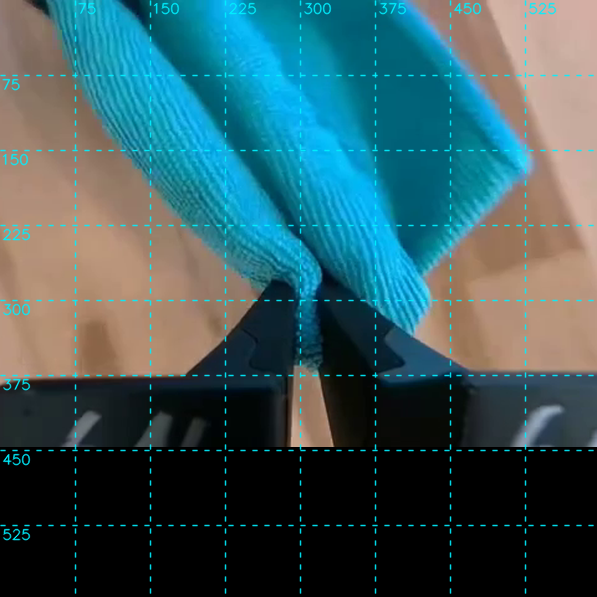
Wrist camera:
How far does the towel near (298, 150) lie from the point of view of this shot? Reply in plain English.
The z-distance from the camera to the towel near (298, 150) is 0.111 meters.
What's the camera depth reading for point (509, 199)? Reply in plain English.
Point (509, 199) lies at roughly 0.118 meters from the camera.
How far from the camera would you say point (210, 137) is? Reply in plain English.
The range from the camera to point (210, 137) is 0.111 meters.
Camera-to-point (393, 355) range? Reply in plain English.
The estimated depth of point (393, 355) from the camera is 0.065 meters.
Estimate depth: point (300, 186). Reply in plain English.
Relative to the camera, point (300, 186) sits at a depth of 0.108 meters.
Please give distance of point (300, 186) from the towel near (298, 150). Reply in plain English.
The estimated distance from the towel near (298, 150) to point (300, 186) is 0.011 meters.
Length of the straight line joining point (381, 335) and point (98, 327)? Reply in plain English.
Measured point to point, point (381, 335) and point (98, 327) are 0.108 meters apart.
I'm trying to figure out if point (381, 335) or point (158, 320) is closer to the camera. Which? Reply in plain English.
Between point (381, 335) and point (158, 320), the one that comes first in depth is point (381, 335).
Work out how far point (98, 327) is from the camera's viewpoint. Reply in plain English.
From the lens, point (98, 327) is about 0.137 meters away.
